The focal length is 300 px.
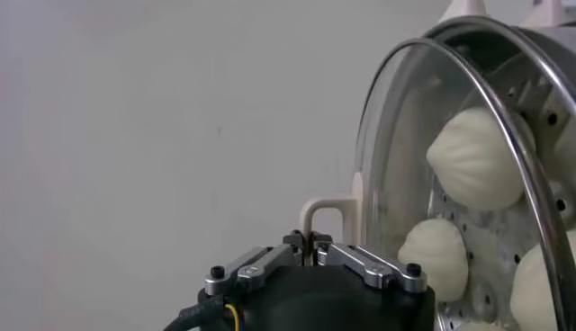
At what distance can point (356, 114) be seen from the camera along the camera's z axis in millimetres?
525

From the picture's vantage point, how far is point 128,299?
1.685 feet

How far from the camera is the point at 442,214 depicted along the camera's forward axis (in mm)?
310

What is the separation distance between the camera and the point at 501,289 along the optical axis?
223 millimetres

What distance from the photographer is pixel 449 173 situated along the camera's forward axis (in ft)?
0.71

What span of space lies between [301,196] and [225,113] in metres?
0.20

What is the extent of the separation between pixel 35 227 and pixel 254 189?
0.40 metres

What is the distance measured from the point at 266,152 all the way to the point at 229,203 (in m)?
0.11

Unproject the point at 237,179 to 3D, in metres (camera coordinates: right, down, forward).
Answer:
(-0.095, 0.020, 0.522)

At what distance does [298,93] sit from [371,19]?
0.19 meters

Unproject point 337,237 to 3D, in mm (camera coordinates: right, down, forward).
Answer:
(80, 119, 512)

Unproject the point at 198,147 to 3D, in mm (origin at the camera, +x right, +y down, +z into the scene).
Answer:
(-164, -36, 526)

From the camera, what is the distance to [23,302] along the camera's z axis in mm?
516

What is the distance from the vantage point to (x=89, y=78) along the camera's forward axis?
53.5 centimetres

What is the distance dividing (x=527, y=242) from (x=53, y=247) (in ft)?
2.21

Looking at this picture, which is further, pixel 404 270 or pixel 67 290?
pixel 67 290

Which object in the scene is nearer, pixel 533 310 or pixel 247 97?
pixel 533 310

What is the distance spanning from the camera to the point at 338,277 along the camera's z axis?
6.30 inches

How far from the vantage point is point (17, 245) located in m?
0.52

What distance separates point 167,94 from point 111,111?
0.11m

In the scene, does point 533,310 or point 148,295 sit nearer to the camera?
point 533,310
